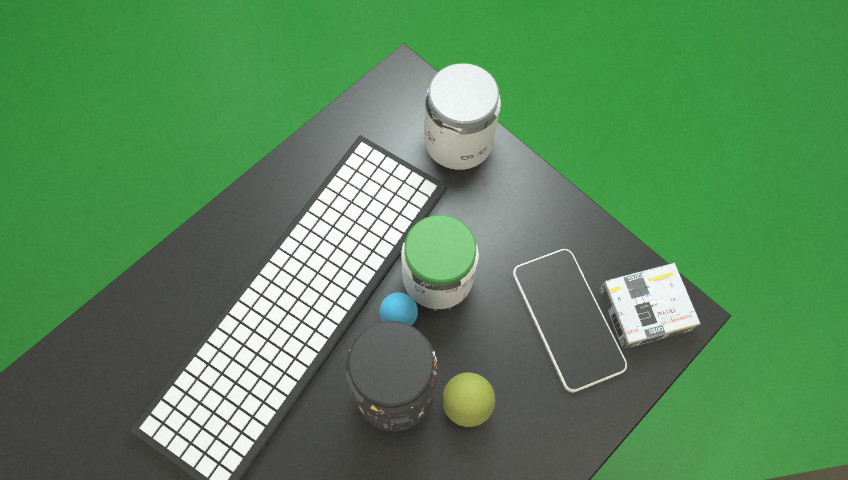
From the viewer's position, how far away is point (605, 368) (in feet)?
2.72

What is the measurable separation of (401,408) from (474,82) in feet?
1.24

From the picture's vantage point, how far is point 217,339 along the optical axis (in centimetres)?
82.7

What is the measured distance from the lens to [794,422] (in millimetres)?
1585

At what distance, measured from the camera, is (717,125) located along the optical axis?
1.86m

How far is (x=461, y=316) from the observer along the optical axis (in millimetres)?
858

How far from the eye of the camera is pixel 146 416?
2.617ft

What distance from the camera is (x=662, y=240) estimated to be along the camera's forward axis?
68.53 inches

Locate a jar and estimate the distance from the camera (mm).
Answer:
(392,375), 683 mm

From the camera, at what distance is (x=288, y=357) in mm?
821

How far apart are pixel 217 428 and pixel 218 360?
0.241 ft

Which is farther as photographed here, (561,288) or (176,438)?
(561,288)

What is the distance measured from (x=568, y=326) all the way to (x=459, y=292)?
0.451 feet

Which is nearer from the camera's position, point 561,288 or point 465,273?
point 465,273

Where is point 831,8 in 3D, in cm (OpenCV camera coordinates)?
(109.8, -62.3, 200.2)

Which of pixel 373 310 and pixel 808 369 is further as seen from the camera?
pixel 808 369

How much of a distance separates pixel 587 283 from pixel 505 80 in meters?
1.13

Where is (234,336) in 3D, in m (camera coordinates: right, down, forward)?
(-0.211, 0.108, 0.829)
